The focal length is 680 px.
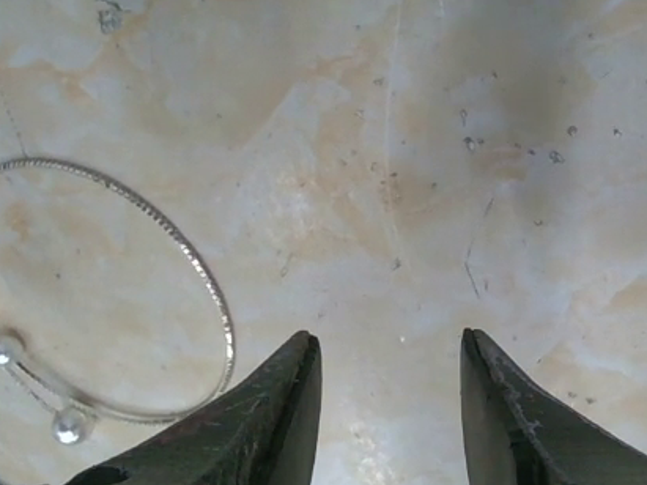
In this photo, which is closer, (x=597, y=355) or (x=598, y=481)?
(x=598, y=481)

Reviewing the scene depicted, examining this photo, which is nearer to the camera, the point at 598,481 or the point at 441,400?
the point at 598,481

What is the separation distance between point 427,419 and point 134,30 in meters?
0.143

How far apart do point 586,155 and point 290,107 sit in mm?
76

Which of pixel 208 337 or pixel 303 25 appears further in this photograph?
pixel 208 337

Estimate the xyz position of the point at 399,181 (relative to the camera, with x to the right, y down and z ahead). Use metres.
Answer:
(0.020, -0.016, 0.179)

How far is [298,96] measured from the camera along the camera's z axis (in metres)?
0.178

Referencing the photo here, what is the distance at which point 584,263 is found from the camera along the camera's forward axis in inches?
6.66

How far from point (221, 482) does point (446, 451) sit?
16.3 centimetres

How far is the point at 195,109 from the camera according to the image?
0.193m

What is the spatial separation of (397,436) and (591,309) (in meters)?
0.083

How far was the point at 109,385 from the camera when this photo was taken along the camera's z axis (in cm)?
26.8

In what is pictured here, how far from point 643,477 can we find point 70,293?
0.219 meters

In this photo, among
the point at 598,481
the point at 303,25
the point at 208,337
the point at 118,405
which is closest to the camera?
the point at 598,481

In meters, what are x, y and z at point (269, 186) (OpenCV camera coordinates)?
(-0.014, -0.016, 0.196)

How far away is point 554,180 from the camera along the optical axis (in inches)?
6.37

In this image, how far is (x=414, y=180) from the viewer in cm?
17.7

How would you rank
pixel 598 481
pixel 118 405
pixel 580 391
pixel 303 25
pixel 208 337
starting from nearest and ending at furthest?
1. pixel 598 481
2. pixel 303 25
3. pixel 580 391
4. pixel 208 337
5. pixel 118 405

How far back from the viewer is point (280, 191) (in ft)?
0.639

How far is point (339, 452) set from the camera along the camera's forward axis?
0.785 ft

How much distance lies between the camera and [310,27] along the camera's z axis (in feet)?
0.551

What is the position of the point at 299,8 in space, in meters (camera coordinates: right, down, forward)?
(-0.005, -0.056, 0.167)

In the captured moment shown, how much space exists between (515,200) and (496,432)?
89 mm
